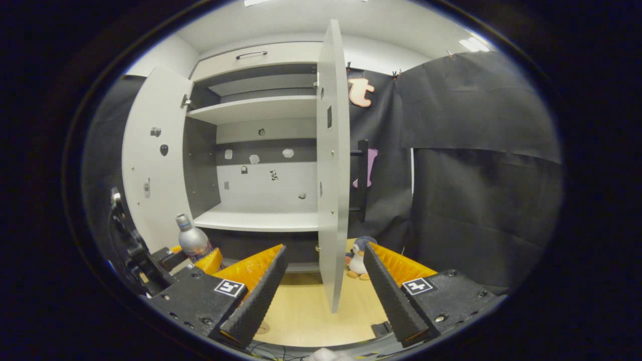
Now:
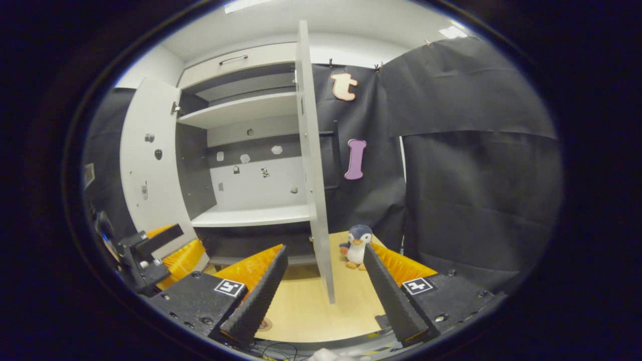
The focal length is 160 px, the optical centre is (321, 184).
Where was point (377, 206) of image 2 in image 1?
[382, 216]
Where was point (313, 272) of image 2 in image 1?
[315, 279]
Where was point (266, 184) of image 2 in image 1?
[273, 187]
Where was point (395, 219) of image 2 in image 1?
[398, 231]
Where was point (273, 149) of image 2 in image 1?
[284, 152]
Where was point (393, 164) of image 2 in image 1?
[402, 175]
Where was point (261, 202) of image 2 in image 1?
[266, 205]
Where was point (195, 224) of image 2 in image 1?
[197, 224]
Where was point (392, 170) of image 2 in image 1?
[400, 181]
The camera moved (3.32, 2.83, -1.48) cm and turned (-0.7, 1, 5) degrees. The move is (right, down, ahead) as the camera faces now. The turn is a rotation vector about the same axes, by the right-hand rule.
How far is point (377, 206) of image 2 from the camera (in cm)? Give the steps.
Match in image 1: (382, 216)
Lens distortion: too large to triangulate
Estimated depth ≈ 108.5 cm
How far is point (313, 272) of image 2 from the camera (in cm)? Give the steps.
Match in image 1: (315, 279)
Lens distortion: too large to triangulate
Estimated depth ≈ 62.4 cm
